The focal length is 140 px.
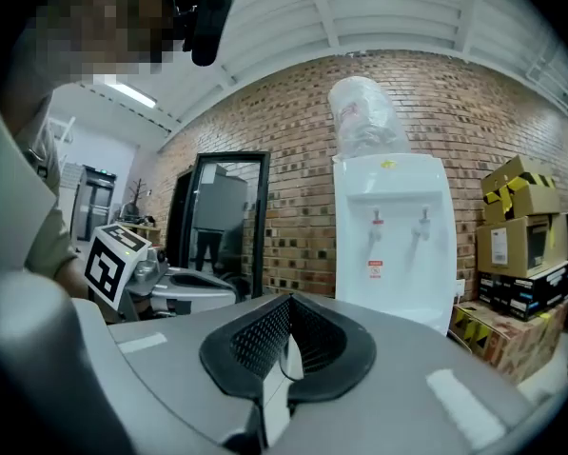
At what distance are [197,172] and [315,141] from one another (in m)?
0.72

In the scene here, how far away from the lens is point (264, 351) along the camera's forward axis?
2.70 inches

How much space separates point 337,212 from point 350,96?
458 mm

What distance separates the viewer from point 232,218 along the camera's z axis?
0.61m

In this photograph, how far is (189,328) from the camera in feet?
0.17

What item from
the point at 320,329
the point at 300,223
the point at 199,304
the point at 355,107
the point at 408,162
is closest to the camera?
the point at 320,329

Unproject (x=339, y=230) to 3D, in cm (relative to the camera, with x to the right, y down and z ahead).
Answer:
(13.0, 0.8, 32.5)

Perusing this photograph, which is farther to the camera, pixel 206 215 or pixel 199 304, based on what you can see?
pixel 206 215

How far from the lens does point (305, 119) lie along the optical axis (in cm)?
87.6

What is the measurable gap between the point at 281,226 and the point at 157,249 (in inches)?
28.31

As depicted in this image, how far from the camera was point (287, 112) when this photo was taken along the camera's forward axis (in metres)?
0.95

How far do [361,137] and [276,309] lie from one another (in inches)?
19.09

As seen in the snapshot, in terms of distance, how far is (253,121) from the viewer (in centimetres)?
110.7

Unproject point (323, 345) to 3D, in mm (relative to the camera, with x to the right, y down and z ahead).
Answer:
(21, 66, 66)

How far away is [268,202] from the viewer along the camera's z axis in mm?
920

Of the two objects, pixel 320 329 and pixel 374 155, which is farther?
pixel 374 155

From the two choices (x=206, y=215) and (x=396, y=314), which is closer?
(x=396, y=314)

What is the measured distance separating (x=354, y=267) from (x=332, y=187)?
548mm

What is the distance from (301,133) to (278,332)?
3.536ft

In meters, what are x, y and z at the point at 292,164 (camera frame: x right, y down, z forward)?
(0.053, -0.409, 0.878)

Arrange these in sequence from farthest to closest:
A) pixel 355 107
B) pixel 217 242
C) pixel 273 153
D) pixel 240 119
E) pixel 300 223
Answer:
pixel 240 119, pixel 273 153, pixel 300 223, pixel 217 242, pixel 355 107

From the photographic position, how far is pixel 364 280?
0.31 m

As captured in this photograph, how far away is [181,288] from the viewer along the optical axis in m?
0.15
